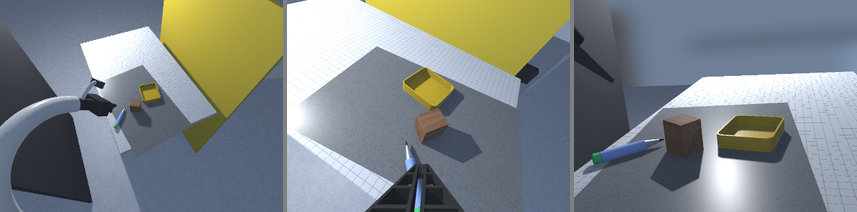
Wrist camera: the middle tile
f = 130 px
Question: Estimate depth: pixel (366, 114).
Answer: ~30.1 cm

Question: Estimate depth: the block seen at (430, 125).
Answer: ~25.4 cm

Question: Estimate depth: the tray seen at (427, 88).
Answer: ~37.8 cm

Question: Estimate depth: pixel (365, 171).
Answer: ~24.0 cm

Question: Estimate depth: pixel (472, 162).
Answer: ~28.6 cm

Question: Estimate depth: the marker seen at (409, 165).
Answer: ~24.3 cm

